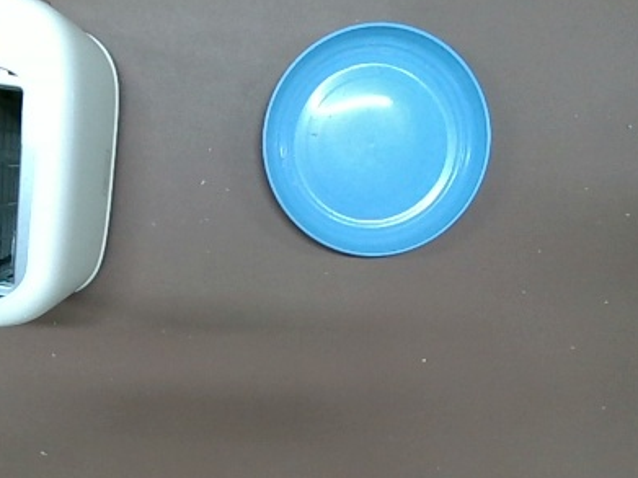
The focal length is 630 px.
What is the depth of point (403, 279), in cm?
59.6
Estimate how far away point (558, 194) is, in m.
0.588
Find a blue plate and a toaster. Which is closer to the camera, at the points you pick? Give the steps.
Blue plate: pixel (379, 115), depth ≈ 55.8 cm
Toaster: pixel (31, 79), depth ≈ 39.7 cm
Depths: 39.7 < 55.8
Answer: toaster
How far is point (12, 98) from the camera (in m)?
0.436
